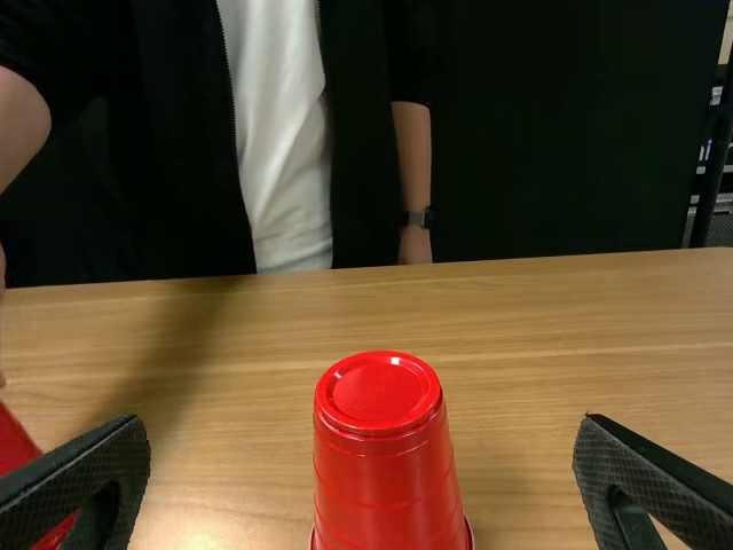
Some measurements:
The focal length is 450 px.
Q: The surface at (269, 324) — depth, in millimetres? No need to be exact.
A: 517 mm
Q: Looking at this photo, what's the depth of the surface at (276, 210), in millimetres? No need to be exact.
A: 626 mm
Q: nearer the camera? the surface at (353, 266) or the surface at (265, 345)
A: the surface at (265, 345)
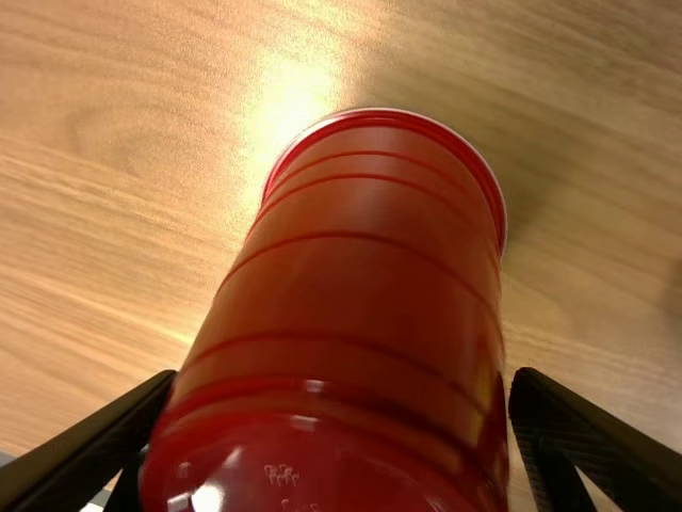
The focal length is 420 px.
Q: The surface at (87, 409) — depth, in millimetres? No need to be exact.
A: 258 mm
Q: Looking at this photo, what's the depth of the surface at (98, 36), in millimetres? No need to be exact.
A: 142 mm
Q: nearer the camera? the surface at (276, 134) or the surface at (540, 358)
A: the surface at (276, 134)
